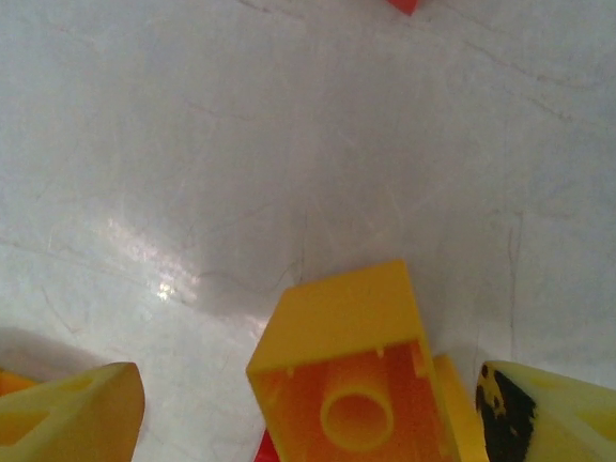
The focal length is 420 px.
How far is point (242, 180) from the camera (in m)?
0.109
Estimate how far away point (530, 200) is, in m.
0.100
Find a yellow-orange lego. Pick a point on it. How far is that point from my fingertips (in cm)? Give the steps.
Where the fingertips would meet: pixel (308, 384), depth ≈ 9.3 cm
Yellow-orange lego: pixel (341, 371), depth ≈ 7.7 cm
Forward = object depth - fingertip depth = 7.7 - 9.3 = -1.6 cm
Right of the fingertips ≈ 0.6 cm
Down from the fingertips ≈ -0.8 cm
Total distance = √(forward² + right² + down²) = √((-1.6)² + 0.6² + (-0.8)²) = 1.9 cm
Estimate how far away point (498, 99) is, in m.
0.095
